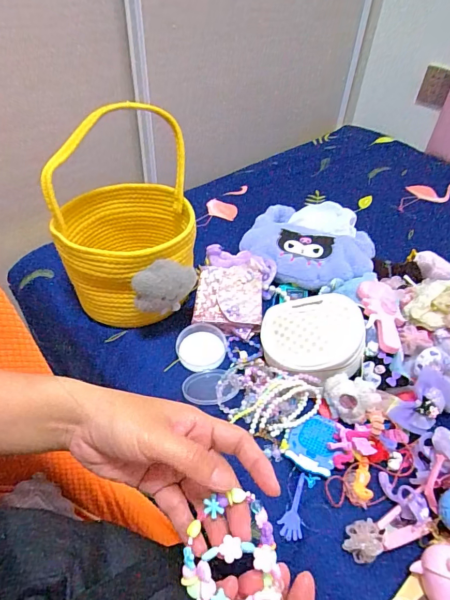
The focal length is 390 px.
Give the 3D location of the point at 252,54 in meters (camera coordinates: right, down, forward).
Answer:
(0.067, -0.609, 0.970)

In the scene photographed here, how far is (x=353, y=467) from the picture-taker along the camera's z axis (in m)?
0.51

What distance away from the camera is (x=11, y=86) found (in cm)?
75.0

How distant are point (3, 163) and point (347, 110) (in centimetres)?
106.4

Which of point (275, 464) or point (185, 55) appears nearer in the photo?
point (275, 464)

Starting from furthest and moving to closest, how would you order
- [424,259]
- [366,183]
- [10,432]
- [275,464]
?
[366,183] → [424,259] → [275,464] → [10,432]

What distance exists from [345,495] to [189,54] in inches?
38.05

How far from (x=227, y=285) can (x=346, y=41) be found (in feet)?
2.93

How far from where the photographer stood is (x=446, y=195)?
100.2 centimetres

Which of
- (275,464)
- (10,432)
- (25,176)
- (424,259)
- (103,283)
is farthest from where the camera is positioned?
(25,176)

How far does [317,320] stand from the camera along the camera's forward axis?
58.6cm

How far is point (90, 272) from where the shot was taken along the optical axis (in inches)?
24.28

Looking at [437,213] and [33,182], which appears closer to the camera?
[33,182]

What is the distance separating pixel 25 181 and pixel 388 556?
92.0 cm

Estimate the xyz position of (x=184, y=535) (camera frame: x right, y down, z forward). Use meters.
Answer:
(-0.026, 0.153, 0.255)

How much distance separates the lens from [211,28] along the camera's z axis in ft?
2.88

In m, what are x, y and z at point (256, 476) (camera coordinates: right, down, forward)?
(0.022, 0.123, 0.274)

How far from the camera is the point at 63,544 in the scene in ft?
1.13

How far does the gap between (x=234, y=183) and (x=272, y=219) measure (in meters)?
0.23

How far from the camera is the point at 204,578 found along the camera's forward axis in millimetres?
236

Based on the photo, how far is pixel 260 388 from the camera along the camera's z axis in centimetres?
56.8

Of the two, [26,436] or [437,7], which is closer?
[26,436]

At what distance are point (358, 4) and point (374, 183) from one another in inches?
18.07
